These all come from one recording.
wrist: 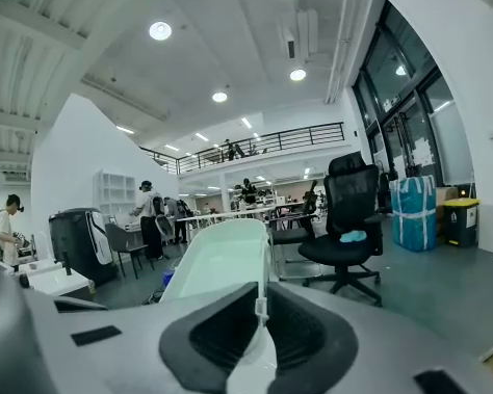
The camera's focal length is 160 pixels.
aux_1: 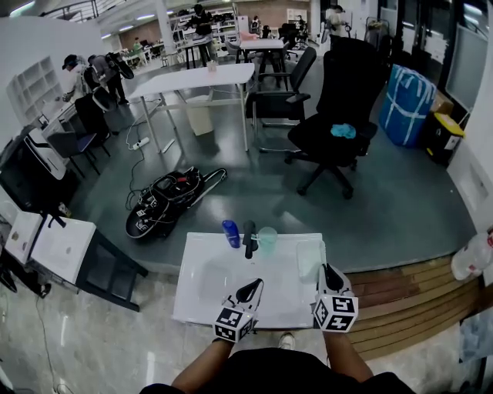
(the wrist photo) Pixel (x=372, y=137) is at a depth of 11.9 feet.
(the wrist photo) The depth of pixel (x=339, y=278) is 3.2 feet.
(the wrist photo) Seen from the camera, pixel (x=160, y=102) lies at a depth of 17.4 feet.
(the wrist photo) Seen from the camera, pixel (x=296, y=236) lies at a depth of 4.6 feet.
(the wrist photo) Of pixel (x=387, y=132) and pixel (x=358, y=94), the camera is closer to pixel (x=387, y=132).
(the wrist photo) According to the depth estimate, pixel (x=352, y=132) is 14.0 feet from the camera.
